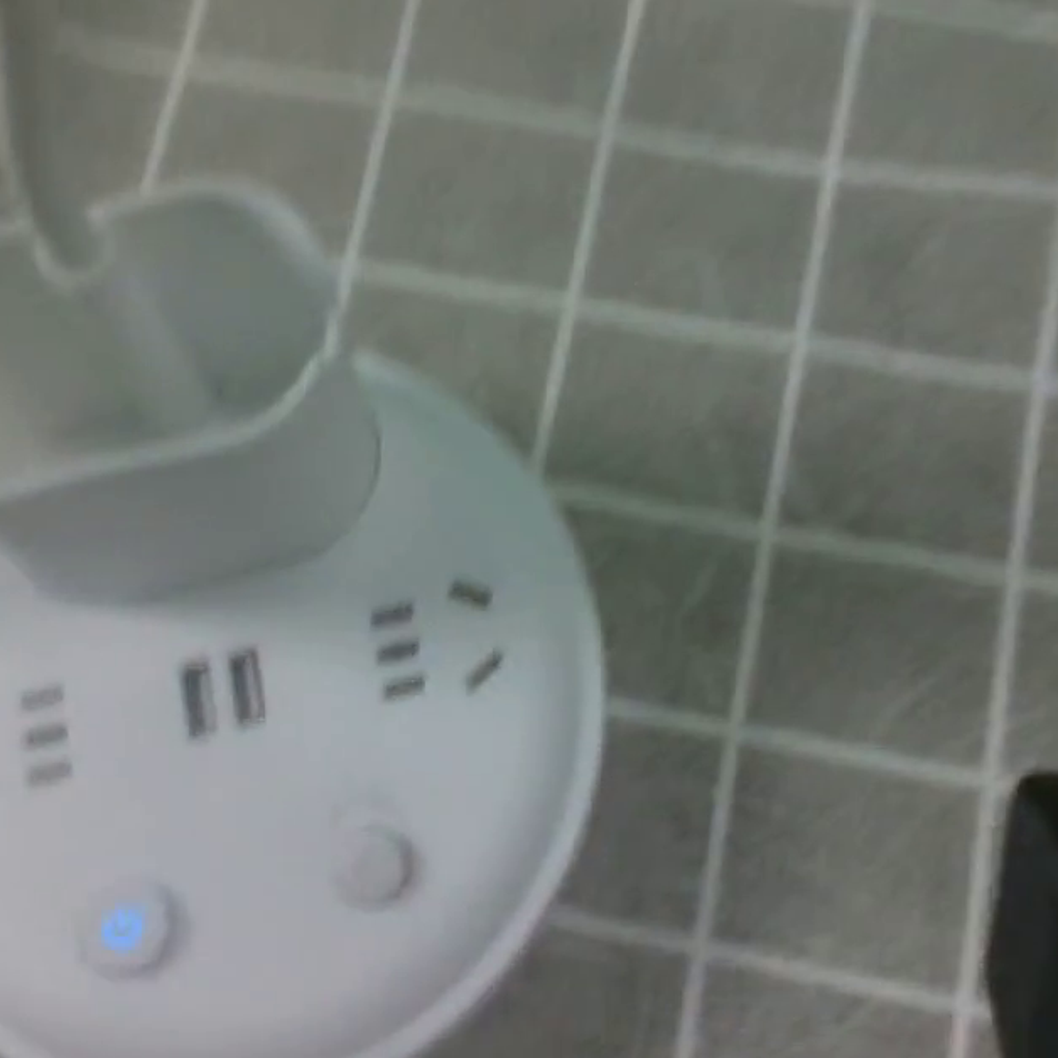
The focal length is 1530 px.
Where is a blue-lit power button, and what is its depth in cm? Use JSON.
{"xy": [125, 925], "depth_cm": 26.0}
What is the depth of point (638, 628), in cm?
30.8
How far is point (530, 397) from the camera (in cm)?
32.4
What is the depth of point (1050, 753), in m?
0.296
